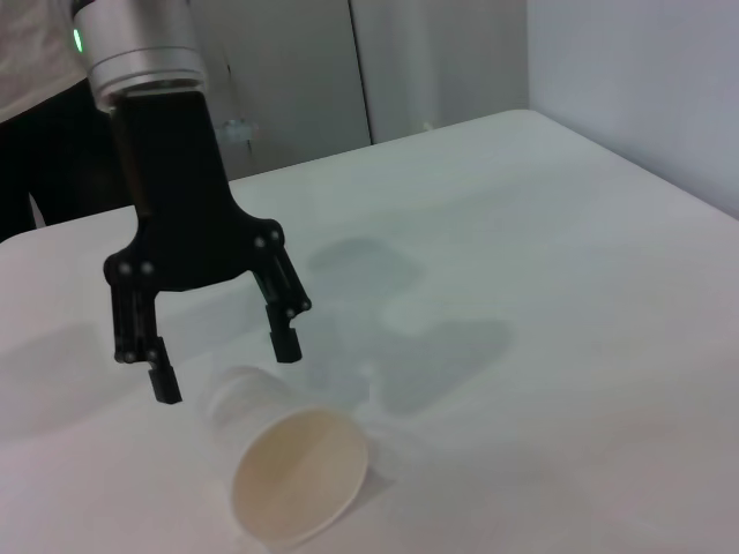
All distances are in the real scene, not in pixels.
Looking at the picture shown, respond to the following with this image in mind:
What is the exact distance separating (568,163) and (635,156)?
0.230 feet

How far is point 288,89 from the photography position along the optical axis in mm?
1262

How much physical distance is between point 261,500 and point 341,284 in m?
0.216

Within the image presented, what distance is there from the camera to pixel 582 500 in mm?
364

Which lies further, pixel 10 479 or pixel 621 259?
pixel 621 259

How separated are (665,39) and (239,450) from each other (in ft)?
1.674

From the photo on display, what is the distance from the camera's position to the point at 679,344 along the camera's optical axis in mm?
457

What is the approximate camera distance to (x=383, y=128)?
1.295 m

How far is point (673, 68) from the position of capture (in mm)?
631

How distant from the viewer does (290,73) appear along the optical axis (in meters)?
1.247

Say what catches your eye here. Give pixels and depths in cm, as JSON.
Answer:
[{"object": "paper cup", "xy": [293, 469], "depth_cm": 40.3}]

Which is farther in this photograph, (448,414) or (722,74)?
(722,74)

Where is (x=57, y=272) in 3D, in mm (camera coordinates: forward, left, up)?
(635, 288, 5)

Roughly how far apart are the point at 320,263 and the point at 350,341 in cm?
11.6

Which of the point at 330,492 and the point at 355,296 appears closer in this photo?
the point at 330,492

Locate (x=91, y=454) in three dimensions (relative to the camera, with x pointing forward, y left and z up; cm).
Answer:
(43.4, 17.5, -10.8)

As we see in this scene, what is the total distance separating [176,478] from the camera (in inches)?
16.11

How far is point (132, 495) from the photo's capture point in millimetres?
402
